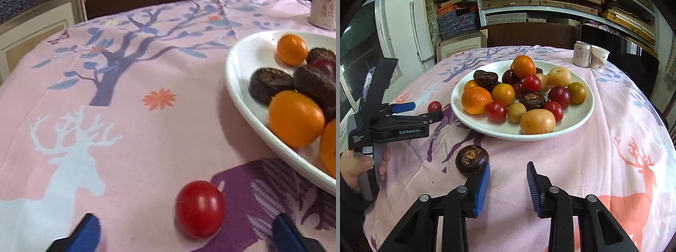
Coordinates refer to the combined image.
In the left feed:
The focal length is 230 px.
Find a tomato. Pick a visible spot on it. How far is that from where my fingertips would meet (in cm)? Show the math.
Where the fingertips would meet: at (185, 214), depth ≈ 13.1 cm
Tomato: at (200, 209), depth ≈ 11.5 cm
Forward = object depth - fingertip depth = 11.5 - 13.1 = -1.6 cm
Right of the fingertips ≈ 0.8 cm
Down from the fingertips ≈ -0.7 cm
Total distance = √(forward² + right² + down²) = √((-1.6)² + 0.8² + (-0.7)²) = 1.9 cm
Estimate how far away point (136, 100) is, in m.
0.218
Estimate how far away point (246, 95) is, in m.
0.182
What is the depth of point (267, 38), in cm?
23.4
